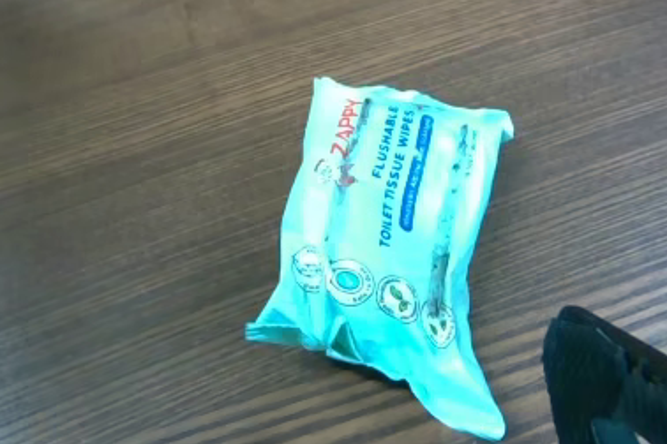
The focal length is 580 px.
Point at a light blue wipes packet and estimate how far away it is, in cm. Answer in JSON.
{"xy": [389, 196], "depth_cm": 19.0}
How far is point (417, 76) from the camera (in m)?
0.273
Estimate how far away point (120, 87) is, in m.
0.292
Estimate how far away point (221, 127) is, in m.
0.266
